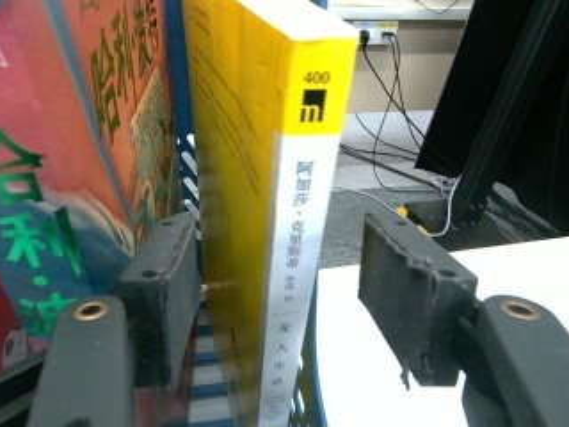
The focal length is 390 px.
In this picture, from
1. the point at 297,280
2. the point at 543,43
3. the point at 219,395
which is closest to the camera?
the point at 297,280

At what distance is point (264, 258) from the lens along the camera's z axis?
11.1 centimetres

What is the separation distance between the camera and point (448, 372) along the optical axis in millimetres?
78

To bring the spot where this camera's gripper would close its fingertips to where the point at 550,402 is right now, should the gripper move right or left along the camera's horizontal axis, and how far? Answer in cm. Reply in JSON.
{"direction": "right", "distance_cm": 3.4}

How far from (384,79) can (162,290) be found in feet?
5.253

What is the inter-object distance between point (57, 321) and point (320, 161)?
0.062 meters

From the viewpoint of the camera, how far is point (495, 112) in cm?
129.3

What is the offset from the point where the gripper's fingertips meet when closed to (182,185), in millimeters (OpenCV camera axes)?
(-68, -26, 143)

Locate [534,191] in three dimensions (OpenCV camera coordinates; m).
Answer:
(0.820, -0.074, 1.348)

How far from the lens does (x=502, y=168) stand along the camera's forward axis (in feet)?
4.700

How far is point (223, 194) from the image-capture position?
16.0 centimetres

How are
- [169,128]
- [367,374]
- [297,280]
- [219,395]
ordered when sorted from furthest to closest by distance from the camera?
[367,374] > [219,395] > [169,128] > [297,280]

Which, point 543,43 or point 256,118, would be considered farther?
point 543,43

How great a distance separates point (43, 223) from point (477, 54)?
1421 mm

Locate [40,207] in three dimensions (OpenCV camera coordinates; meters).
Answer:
(-0.038, -0.001, 0.057)

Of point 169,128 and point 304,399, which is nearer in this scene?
point 304,399

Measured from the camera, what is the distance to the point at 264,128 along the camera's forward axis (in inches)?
3.17

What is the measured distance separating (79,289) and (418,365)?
6.5 centimetres

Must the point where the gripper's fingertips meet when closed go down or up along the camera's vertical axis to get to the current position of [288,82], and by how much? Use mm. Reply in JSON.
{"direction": "up", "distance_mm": 29}

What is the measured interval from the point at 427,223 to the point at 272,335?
58.56 inches

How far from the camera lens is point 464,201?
4.775 feet

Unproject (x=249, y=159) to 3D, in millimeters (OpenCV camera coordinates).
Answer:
(-9, -13, 94)

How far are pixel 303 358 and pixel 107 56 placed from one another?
0.458ft

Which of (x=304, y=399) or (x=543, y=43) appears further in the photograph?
(x=543, y=43)

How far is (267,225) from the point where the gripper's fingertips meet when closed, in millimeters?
11

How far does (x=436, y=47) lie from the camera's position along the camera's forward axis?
4.877ft

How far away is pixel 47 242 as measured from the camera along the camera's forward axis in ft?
0.199
